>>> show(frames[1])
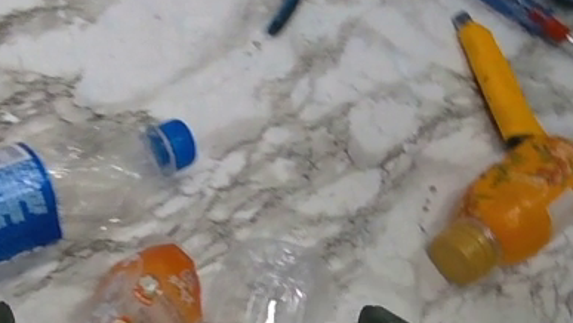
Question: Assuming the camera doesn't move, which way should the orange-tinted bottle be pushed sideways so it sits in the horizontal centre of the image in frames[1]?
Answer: Left

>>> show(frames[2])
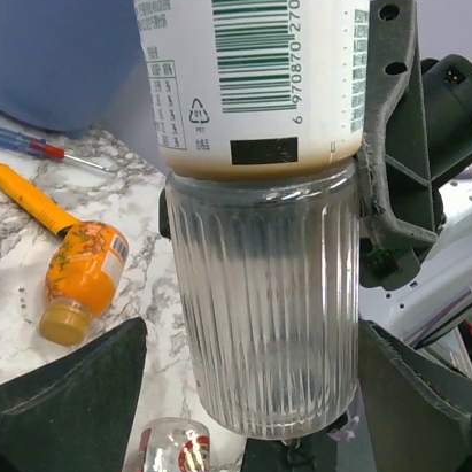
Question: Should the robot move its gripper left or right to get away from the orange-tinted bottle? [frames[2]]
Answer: Right

